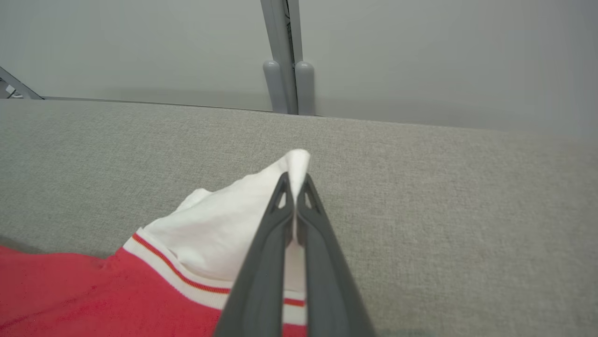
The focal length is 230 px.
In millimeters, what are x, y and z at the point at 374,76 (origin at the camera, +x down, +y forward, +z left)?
(-179, 451, -152)

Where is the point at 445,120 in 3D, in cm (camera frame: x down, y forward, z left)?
(-10.2, 50.1, -32.8)

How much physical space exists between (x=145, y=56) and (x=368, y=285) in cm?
63.6

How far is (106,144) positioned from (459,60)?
0.531 meters

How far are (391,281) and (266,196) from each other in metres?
0.103

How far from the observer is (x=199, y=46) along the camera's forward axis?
0.468 meters

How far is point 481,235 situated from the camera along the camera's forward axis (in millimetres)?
163

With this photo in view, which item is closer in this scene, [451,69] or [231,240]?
[231,240]

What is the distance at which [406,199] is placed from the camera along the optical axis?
181mm

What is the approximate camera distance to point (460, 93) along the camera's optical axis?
440mm

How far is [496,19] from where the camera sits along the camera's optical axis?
320mm

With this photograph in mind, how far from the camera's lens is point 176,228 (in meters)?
0.141

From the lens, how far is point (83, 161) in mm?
227

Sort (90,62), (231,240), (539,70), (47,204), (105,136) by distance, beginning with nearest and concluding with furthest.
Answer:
(231,240)
(47,204)
(105,136)
(539,70)
(90,62)

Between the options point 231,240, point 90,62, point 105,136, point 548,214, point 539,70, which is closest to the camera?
point 231,240

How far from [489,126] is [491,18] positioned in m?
0.246

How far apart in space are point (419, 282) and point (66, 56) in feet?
2.884

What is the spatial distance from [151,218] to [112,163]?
88mm

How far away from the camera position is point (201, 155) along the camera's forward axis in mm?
221

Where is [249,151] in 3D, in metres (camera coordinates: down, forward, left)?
(-0.014, 0.219, 0.046)

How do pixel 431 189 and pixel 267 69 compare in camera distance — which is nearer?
pixel 431 189

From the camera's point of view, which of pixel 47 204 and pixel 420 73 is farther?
pixel 420 73

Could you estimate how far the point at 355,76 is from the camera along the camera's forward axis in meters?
0.460
